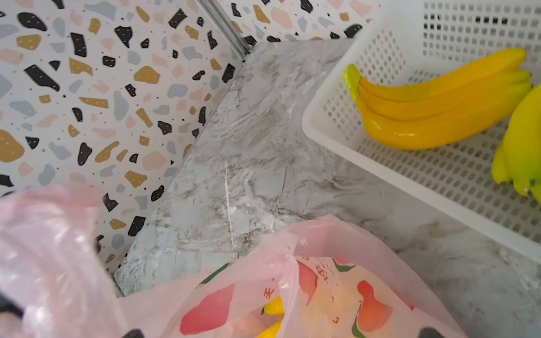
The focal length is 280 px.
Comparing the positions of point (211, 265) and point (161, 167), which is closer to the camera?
point (211, 265)

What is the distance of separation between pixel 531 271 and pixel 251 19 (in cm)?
75.0

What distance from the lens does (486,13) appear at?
351mm

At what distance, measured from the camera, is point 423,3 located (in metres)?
0.403

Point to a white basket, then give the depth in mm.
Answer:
(325, 142), 375 mm

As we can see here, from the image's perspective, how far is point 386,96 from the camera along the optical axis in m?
0.416

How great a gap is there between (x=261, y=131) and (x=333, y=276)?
1.352 ft

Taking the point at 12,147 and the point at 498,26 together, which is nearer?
the point at 498,26

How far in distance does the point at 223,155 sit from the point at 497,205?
1.711 feet

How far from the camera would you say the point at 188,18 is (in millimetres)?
763

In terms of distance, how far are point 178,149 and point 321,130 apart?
0.530 m

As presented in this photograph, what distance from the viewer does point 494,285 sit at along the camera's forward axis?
285mm

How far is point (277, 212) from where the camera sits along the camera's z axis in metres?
0.495

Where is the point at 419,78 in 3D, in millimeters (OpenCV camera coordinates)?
(247, -138, 455)

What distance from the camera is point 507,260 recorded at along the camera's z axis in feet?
0.946

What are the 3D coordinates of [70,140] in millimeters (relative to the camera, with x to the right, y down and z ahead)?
(-452, -59, 651)

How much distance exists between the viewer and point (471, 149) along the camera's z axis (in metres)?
0.360

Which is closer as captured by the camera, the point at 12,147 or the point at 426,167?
the point at 426,167
